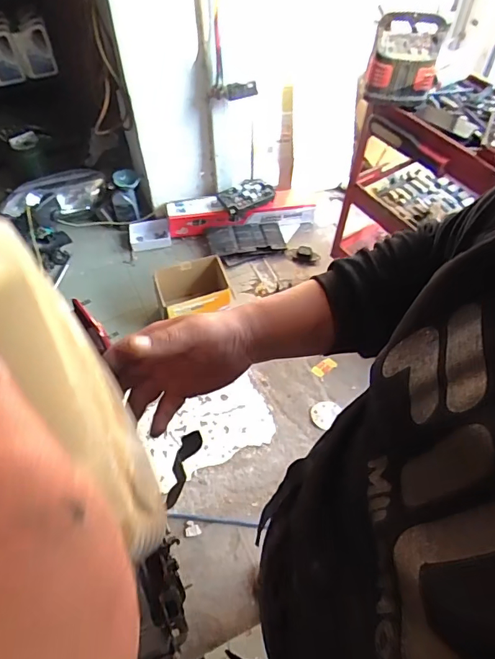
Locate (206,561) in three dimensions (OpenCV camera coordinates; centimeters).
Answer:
(-12.1, 68.7, 139.3)

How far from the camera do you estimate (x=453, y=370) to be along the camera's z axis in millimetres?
266

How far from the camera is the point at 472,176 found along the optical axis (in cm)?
128.7

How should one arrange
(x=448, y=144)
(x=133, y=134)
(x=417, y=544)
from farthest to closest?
(x=133, y=134)
(x=448, y=144)
(x=417, y=544)

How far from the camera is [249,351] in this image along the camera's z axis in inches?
19.20

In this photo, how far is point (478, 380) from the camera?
246mm

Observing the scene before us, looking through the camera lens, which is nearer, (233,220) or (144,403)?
(144,403)

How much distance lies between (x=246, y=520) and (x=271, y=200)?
1.403 metres

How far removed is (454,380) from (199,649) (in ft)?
4.352

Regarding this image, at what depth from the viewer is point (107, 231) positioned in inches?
83.77

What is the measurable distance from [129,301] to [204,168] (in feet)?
2.261

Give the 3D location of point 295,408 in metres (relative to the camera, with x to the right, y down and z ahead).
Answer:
(0.173, 0.287, 1.706)

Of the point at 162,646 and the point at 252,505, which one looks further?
the point at 252,505

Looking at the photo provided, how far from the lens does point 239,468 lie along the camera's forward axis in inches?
61.84

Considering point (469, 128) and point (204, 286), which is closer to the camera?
point (469, 128)

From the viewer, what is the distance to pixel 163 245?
85.14 inches

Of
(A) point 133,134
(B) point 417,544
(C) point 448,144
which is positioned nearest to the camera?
(B) point 417,544

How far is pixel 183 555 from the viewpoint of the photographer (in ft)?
4.555

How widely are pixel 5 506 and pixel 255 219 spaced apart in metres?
2.163

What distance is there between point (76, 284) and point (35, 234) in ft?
0.922

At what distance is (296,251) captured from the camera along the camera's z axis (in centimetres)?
212.5

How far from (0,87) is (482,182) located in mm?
2164

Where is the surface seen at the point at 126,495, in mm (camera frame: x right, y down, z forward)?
(-50, 69, 195)
